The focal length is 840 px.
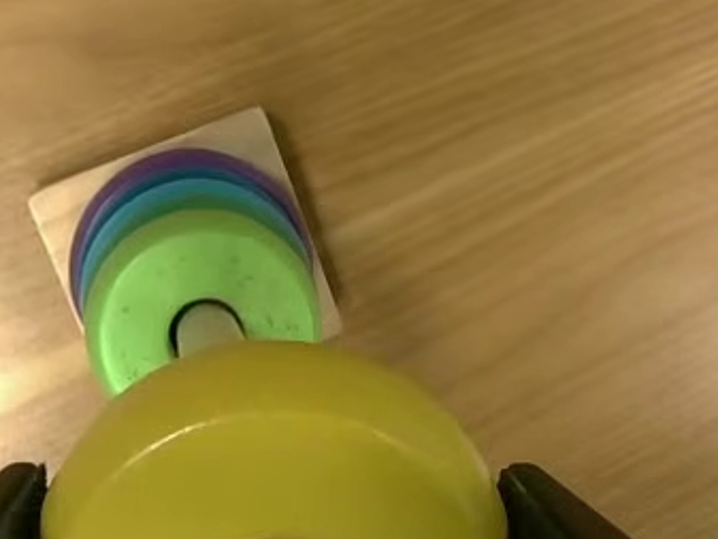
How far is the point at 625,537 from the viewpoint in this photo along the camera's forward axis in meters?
0.08

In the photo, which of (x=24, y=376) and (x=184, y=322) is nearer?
(x=184, y=322)

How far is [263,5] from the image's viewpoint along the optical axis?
289 mm

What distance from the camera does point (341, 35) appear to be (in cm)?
29.8

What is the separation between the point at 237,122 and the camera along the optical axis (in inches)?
10.79

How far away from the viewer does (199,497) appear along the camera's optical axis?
76mm

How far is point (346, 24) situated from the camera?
298mm

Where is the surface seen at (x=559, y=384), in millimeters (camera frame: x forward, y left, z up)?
(343, -78, -45)

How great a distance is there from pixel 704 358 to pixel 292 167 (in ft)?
0.62

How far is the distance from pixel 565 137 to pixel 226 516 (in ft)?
0.90

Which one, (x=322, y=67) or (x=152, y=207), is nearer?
(x=152, y=207)

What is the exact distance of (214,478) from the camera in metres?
0.08

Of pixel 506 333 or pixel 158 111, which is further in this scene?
pixel 506 333

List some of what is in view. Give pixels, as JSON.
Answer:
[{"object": "light green ring", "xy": [133, 309]}, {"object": "peg", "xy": [205, 331]}]

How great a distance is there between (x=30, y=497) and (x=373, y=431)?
3.5 cm

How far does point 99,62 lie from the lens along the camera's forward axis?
0.910ft

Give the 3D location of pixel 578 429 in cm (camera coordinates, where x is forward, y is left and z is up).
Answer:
(34.8, -8.7, -6.4)

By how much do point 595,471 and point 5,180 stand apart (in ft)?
0.84
